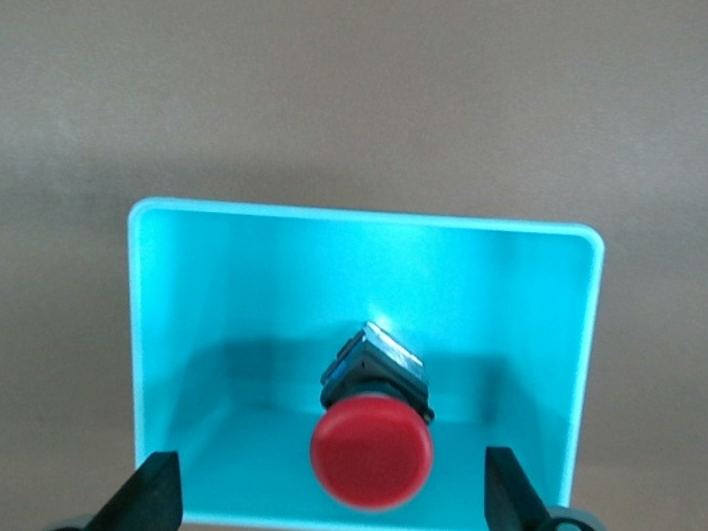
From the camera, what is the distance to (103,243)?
23.3 cm

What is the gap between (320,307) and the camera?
23.2cm

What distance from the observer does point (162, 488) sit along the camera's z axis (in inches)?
5.45

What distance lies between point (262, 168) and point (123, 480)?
167 mm

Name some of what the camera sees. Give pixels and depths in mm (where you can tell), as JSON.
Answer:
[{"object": "red button", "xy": [371, 454], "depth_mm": 156}, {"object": "cyan tray", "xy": [364, 223]}]

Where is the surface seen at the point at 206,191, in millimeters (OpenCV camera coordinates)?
(-64, -32, 226)

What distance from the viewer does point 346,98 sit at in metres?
0.215

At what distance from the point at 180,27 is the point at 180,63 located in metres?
0.014

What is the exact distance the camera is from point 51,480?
0.842 ft

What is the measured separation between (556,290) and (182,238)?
13.4 cm

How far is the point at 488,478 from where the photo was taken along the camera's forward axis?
0.143 m

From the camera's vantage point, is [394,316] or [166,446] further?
[394,316]

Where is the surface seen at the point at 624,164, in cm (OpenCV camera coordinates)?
(11.4, -4.2, 21.3)

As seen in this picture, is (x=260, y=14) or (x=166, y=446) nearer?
(x=166, y=446)

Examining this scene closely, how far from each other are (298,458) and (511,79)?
177mm

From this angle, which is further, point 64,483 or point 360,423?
point 64,483

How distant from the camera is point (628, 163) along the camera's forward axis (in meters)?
0.213

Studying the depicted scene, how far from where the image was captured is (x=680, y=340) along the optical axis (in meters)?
0.226
